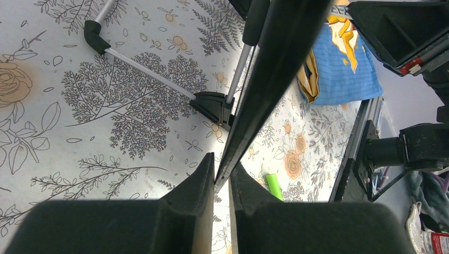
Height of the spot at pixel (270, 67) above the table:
15.9 centimetres.
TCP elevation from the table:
6.9 centimetres.
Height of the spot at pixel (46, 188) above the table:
0.0 centimetres.
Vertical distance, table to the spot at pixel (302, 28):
16.7 centimetres.
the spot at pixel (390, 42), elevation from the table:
13.9 centimetres.
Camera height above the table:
18.4 centimetres.
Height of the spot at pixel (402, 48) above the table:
14.7 centimetres.
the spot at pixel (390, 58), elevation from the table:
13.6 centimetres.
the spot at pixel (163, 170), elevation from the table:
0.0 centimetres.
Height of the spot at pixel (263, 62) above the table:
15.9 centimetres.
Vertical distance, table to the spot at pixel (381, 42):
13.3 centimetres.
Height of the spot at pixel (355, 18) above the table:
11.9 centimetres.
